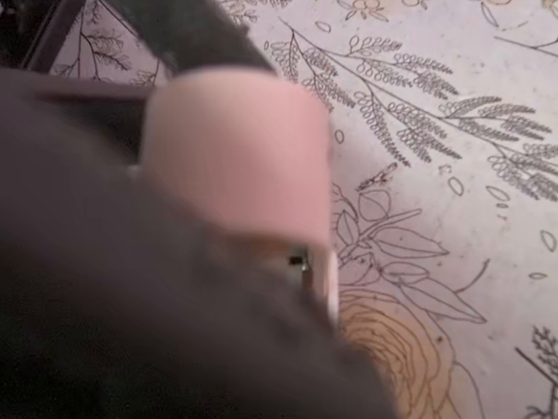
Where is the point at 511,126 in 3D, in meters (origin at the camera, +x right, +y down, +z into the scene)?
(0.064, -0.021, 0.142)

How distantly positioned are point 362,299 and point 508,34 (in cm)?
9.6

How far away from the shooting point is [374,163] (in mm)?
140

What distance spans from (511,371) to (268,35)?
0.395ft

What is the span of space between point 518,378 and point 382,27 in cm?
10.9

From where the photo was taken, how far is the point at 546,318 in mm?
114

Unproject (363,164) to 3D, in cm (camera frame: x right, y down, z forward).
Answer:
(2.3, -1.1, 14.1)

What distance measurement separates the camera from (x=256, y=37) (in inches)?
6.76

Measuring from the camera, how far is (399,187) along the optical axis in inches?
5.33

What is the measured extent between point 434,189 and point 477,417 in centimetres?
5.4

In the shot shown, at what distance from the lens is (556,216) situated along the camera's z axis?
0.126 metres

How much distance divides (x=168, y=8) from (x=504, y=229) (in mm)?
98

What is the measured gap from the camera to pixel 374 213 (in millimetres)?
132

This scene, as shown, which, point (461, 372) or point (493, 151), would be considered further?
point (493, 151)

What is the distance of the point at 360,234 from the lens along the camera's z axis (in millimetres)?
129

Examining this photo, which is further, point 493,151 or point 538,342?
point 493,151

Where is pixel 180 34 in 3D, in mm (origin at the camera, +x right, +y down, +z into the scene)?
(-13, -21, 65)

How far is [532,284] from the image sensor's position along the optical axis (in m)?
0.118

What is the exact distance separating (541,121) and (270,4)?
95 millimetres

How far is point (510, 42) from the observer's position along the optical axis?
15.8 cm

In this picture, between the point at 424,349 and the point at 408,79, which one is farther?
the point at 408,79
